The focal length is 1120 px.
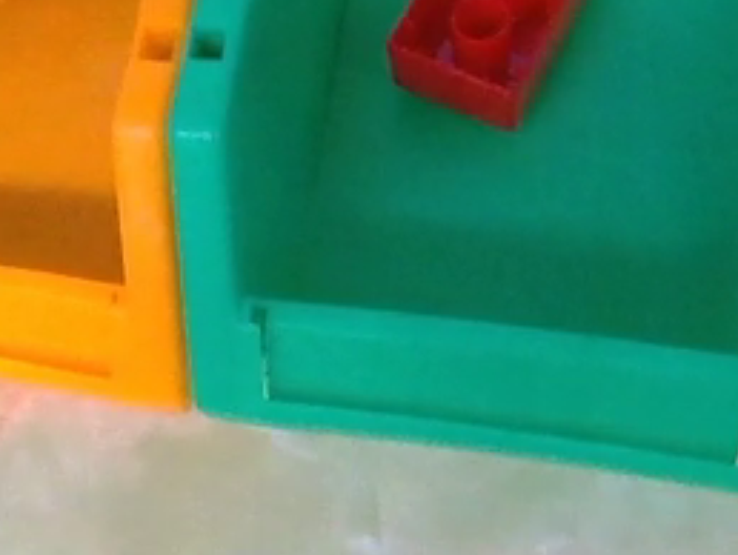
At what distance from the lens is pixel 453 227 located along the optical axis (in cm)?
26.0

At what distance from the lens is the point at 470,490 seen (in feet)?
0.804

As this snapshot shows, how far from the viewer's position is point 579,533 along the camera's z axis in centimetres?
24.0

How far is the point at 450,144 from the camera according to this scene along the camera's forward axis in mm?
266

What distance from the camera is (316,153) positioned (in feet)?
0.857

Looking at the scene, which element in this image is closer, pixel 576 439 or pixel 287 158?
pixel 576 439

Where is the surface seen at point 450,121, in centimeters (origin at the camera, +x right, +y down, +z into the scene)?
(1.9, -3.7, 26.8)

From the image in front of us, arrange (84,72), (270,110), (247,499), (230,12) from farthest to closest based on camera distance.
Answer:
1. (84,72)
2. (247,499)
3. (270,110)
4. (230,12)

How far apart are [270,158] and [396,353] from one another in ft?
0.151

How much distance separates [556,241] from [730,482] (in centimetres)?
6.9

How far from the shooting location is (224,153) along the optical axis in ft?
0.628

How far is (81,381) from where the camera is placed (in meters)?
0.228

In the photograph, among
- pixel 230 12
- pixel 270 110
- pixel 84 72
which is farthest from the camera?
pixel 84 72

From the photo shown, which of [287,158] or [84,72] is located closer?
[287,158]

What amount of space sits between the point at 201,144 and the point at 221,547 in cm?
10.1

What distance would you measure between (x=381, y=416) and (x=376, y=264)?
0.051 metres

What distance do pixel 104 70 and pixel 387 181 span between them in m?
0.082

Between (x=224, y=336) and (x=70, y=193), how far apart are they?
8.4 centimetres

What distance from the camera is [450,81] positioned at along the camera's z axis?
0.822ft

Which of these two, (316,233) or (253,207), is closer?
(253,207)

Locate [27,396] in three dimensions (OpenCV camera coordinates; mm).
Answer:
(-83, 29, 264)

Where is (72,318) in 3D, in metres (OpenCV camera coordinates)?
(-0.060, 0.008, 0.223)

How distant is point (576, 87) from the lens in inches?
10.52
